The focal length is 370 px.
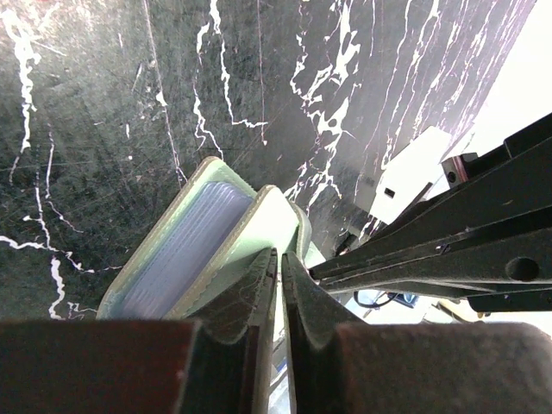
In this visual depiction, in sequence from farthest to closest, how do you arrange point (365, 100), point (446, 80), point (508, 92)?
point (508, 92) > point (446, 80) > point (365, 100)

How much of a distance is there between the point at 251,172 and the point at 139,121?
0.210 ft

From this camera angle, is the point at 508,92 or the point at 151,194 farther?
the point at 508,92

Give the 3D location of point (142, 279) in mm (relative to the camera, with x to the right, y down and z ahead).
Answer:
(-44, 24, 125)

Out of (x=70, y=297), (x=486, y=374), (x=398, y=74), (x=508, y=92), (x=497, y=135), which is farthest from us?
(x=497, y=135)

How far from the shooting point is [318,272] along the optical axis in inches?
6.32

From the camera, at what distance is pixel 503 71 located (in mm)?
591

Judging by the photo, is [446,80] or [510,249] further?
[446,80]

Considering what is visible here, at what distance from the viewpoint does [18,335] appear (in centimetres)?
3.3

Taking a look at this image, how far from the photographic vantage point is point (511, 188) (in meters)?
0.12

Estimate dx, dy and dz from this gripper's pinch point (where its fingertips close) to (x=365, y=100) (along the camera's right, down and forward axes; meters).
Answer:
(0.051, -0.080, 0.065)

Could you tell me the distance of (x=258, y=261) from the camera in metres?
0.12

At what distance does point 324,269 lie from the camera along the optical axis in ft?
0.52

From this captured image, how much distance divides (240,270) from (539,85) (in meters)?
0.65

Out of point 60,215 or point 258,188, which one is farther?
point 258,188

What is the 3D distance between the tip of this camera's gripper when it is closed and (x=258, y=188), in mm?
36

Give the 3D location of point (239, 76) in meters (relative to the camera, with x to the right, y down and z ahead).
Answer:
(-0.012, -0.043, 0.122)

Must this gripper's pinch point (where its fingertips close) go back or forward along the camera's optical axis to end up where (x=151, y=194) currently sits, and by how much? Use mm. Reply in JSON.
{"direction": "back", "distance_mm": 31}

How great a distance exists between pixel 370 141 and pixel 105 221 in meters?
0.20

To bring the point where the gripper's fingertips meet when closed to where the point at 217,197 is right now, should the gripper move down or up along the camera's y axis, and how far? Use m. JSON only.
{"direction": "up", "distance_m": 0.023}

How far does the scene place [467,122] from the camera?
58.0cm

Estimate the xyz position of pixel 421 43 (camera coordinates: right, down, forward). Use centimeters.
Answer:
(9.3, -10.5, 23.7)

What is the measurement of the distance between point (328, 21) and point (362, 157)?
0.13 m

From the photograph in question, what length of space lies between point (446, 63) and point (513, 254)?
0.780ft

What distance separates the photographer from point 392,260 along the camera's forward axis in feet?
0.48

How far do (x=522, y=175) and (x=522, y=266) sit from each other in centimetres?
3.2

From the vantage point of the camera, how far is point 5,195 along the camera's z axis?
3.26 inches
